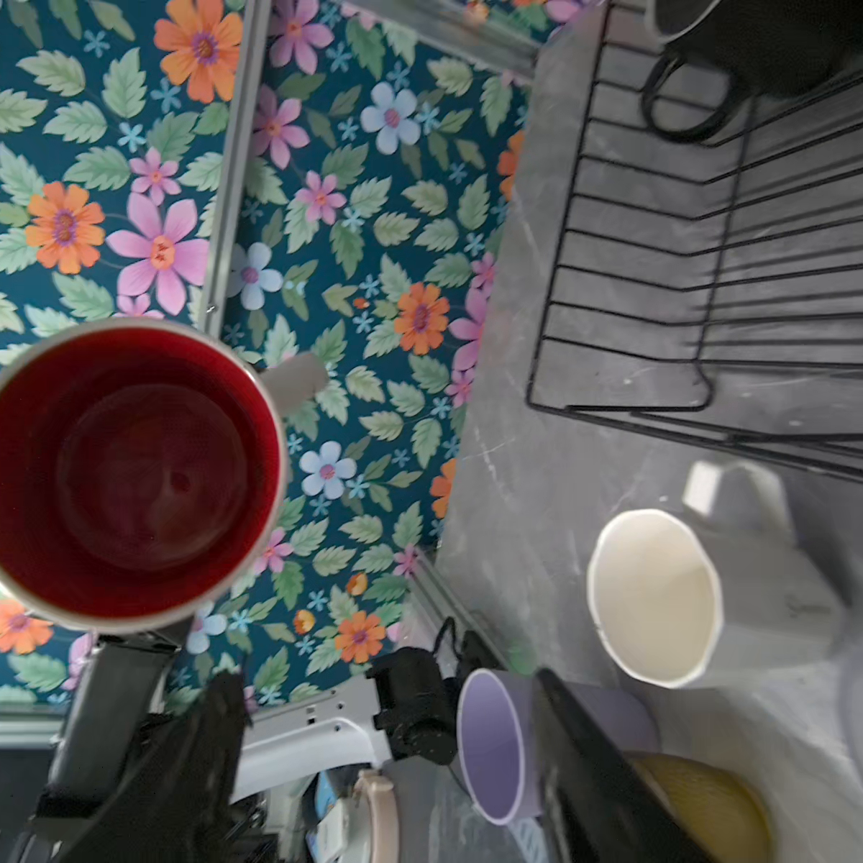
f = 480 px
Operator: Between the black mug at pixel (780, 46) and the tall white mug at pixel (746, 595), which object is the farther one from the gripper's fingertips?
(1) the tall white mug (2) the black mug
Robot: 2
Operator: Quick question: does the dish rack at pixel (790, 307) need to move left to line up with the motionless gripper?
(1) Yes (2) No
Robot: 1
